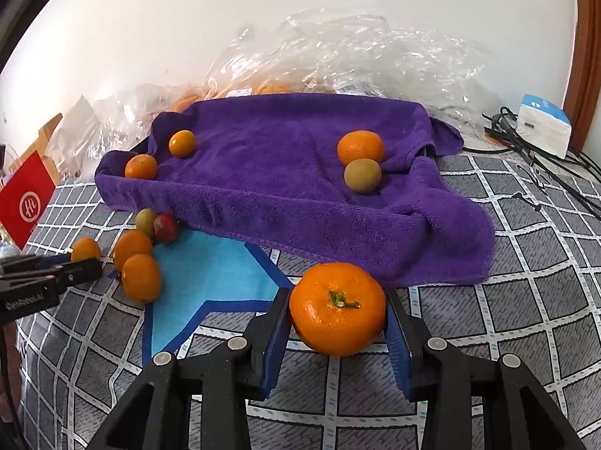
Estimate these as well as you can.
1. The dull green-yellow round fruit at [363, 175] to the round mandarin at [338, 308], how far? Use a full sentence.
Measured point to point, the dull green-yellow round fruit at [363, 175] and the round mandarin at [338, 308] are 11.6 cm apart.
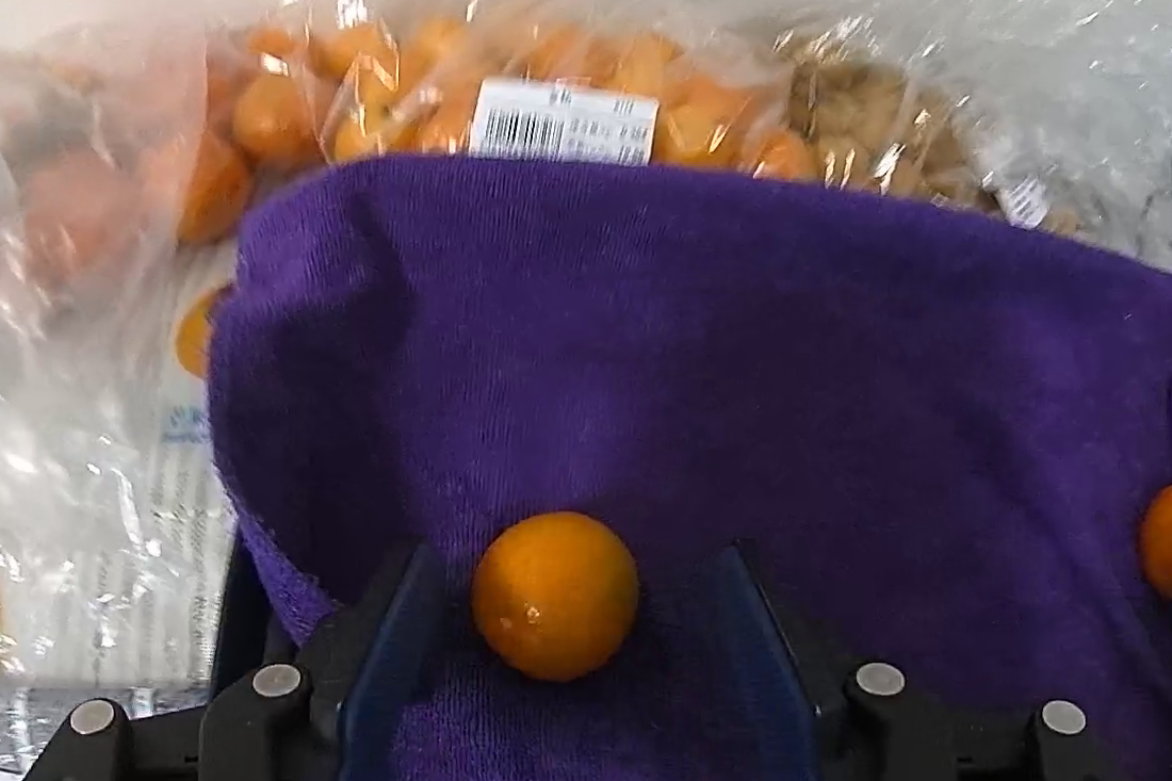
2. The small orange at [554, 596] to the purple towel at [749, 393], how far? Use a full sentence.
Measured point to point, the small orange at [554, 596] and the purple towel at [749, 393] are 8.5 cm apart.
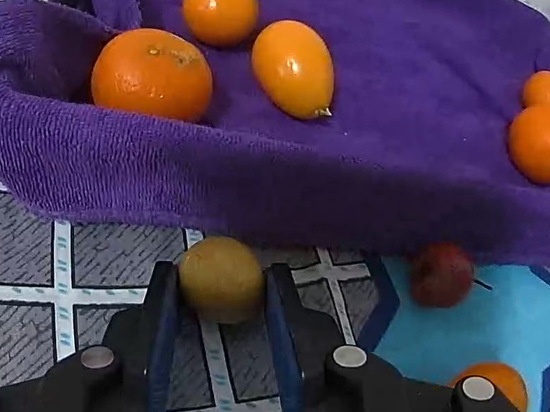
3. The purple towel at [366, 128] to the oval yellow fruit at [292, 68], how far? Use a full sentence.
Measured point to point, the purple towel at [366, 128] and the oval yellow fruit at [292, 68] are 4.6 cm apart.
